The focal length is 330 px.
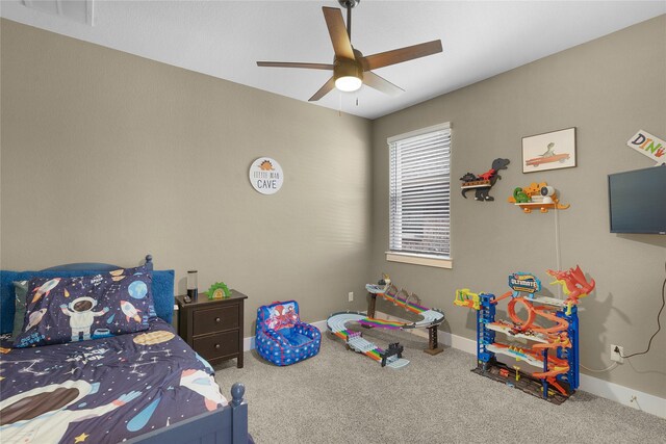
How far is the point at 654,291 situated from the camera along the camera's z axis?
2283 millimetres

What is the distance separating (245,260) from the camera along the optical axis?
3.41m

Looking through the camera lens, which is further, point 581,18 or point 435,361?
point 435,361

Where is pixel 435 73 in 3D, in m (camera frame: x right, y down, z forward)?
(0.96, -1.39, 3.10)

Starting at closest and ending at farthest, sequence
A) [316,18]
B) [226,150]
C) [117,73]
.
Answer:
1. [316,18]
2. [117,73]
3. [226,150]

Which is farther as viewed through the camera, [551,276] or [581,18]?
[551,276]

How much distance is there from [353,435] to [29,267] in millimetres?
2551

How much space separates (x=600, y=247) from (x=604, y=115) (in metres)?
1.00

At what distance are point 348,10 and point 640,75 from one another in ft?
6.94

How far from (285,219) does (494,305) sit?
2228 mm

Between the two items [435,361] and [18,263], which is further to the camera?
[435,361]

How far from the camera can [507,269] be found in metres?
3.07

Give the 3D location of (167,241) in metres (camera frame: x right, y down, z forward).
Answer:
(-1.48, 0.18, 2.96)

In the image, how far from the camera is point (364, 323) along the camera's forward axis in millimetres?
3590

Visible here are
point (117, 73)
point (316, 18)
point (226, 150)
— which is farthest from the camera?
point (226, 150)

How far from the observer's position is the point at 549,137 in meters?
2.77

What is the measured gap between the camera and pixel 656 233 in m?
2.08

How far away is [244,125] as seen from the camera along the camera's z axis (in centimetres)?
340

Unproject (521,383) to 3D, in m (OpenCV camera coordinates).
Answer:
(1.49, 1.28, 2.62)

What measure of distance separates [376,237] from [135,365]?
3.23m

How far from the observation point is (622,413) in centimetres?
228

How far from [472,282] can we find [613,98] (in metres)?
1.89

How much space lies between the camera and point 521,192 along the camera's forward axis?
2.84m
